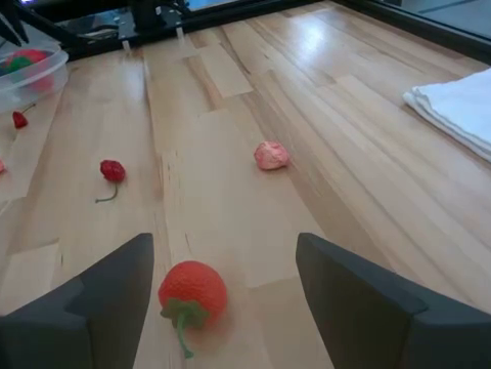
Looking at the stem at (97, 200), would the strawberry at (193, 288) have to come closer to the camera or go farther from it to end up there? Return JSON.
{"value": "farther"}
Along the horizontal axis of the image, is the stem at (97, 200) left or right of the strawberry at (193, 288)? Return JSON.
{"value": "left"}
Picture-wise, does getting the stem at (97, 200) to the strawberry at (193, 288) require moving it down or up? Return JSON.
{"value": "down"}
